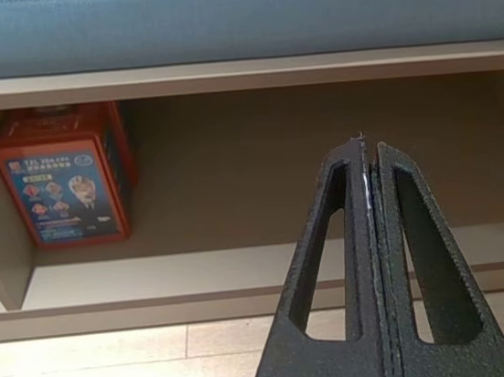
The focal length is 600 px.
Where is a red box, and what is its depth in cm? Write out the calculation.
Position in the image: (59, 148)
Opposite edges: (5, 181), (124, 171)
Apparent size = √((124 - 5)² + (181 - 171)²) = 119 px
Physical size ≈ 15.1 cm
Distance from the camera = focal length · physical size / apparent size = 600 · 15.1 / 119 = 76.1 cm
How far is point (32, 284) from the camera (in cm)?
82.2
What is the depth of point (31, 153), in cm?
74.8
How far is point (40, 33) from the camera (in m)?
0.542
